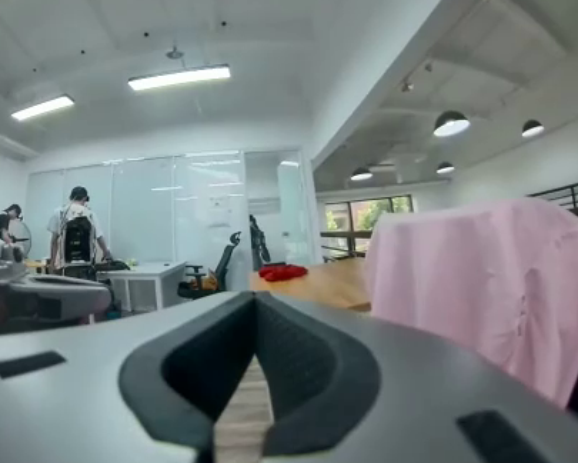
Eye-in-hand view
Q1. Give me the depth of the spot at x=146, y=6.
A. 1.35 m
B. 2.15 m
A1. A.

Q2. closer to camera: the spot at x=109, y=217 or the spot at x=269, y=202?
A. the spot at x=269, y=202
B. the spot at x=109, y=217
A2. B.

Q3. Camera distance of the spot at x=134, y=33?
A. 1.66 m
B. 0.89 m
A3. A.

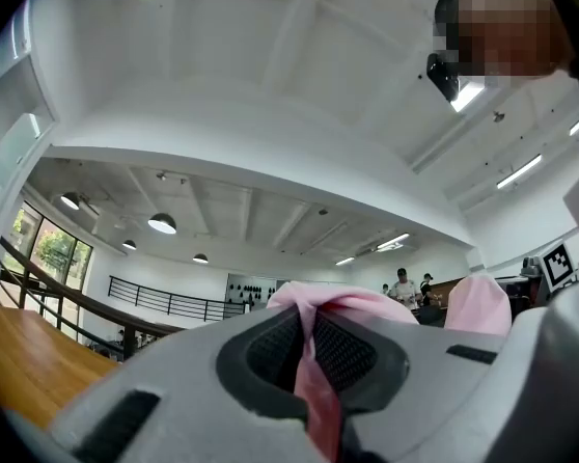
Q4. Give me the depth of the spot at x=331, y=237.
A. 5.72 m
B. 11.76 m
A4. A.

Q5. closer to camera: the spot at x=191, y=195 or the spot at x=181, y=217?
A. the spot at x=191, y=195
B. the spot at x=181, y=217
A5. A.

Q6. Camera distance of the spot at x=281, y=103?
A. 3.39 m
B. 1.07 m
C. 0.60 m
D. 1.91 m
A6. D.

